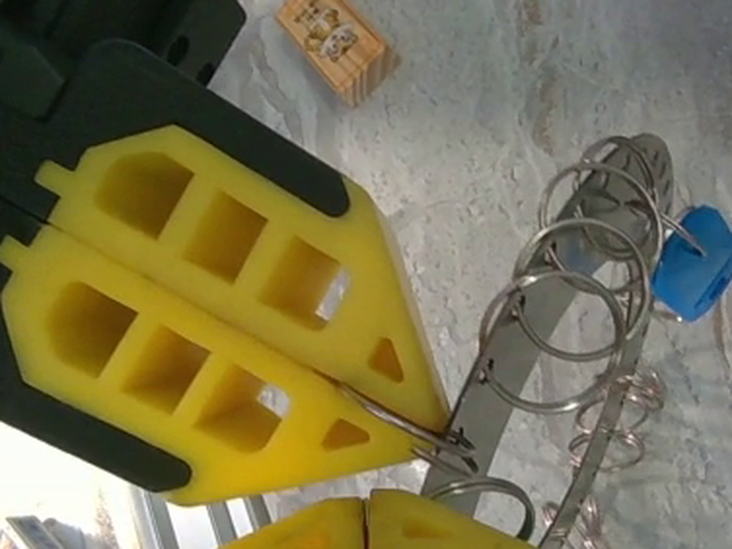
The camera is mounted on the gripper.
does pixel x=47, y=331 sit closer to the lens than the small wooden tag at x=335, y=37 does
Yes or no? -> Yes.
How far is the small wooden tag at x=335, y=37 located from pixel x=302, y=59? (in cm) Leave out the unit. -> 3
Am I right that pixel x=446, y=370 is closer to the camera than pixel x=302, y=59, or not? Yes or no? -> Yes.
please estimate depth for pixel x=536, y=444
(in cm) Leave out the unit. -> 26
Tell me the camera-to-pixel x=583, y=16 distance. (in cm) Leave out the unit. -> 28
